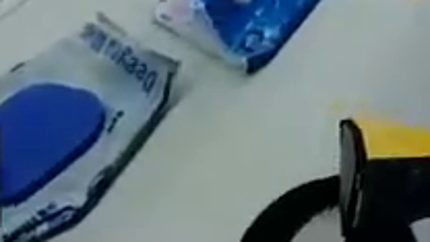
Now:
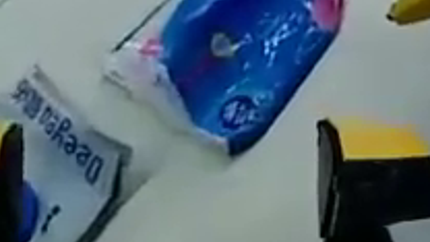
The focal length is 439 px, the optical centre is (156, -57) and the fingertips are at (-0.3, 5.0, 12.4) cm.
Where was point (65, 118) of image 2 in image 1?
[126, 47]
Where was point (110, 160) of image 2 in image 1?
[162, 73]
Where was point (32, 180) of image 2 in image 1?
[99, 94]
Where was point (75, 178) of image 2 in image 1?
[134, 90]
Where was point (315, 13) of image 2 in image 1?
out of view
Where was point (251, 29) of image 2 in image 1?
out of view
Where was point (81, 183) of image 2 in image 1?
[139, 92]
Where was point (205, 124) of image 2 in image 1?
[232, 48]
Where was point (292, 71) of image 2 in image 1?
[293, 13]
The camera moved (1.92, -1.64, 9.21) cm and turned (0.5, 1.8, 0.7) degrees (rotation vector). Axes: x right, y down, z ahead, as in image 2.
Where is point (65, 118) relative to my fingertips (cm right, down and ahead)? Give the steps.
Same point in image 1: (126, 47)
Lens distortion: too large to triangulate
Estimated depth ≈ 22.1 cm
Right of the camera ≈ -4.9 cm
Down from the camera ≈ 9.5 cm
From the fingertips = (right, down, depth) - fingertips = (-4.9, 9.5, 22.1) - (-0.3, 5.0, 12.4) = (-4.6, 4.5, 9.7) cm
Between the fingers? no
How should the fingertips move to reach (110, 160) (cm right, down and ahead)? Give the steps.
Same point in image 1: (162, 73)
Lens distortion: too large to triangulate
Estimated depth ≈ 19.5 cm
Right of the camera ≈ -2.2 cm
Down from the camera ≈ 10.6 cm
From the fingertips = (right, down, depth) - fingertips = (-2.2, 10.6, 19.5) - (-0.3, 5.0, 12.4) = (-1.9, 5.6, 7.1) cm
Between the fingers? no
